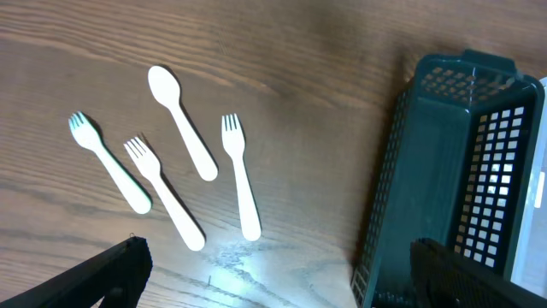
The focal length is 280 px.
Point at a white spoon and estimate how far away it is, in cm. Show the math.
Position in the image: (162, 81)
Endpoints: (154, 65), (211, 179)
Size in pixels = √((211 - 154)² + (179 - 65)²) = 127 px
Real size ≈ 16.4 cm
Depth = focal length × real size / size in pixels = 280 × 16.4 / 127 = 36.2 cm
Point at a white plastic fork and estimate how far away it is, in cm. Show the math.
Position in the image: (143, 156)
Endpoints: (132, 138), (201, 248)
Size in pixels = √((201 - 132)² + (248 - 138)²) = 130 px
Real size ≈ 16.6 cm
Depth = focal length × real size / size in pixels = 280 × 16.6 / 130 = 35.8 cm
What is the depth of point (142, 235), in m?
0.348
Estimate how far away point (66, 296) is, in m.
0.062
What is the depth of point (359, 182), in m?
0.352
